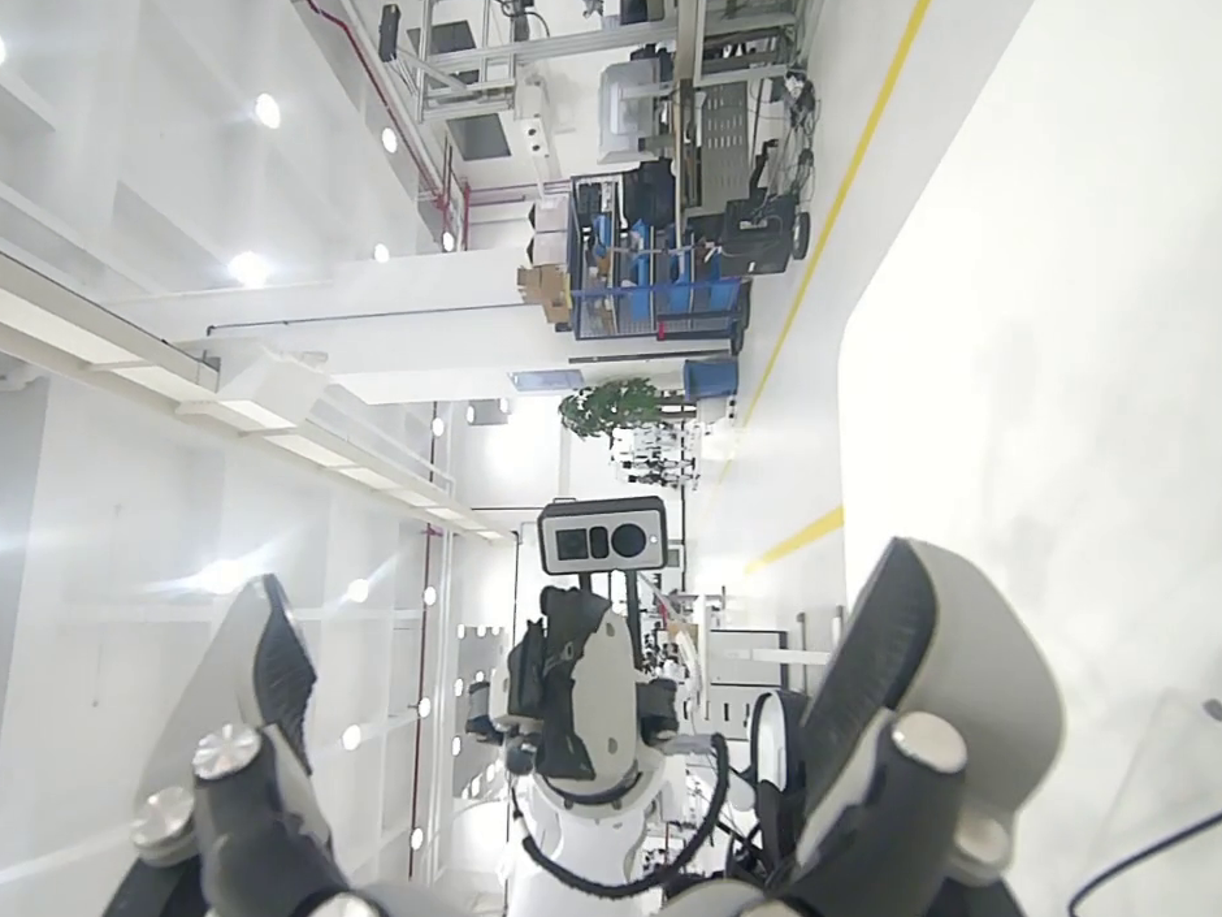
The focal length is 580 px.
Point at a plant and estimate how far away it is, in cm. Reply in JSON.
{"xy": [592, 411], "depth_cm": 605.9}
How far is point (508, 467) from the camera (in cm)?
791.8
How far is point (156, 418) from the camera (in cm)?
513.8
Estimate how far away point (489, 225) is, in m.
7.055
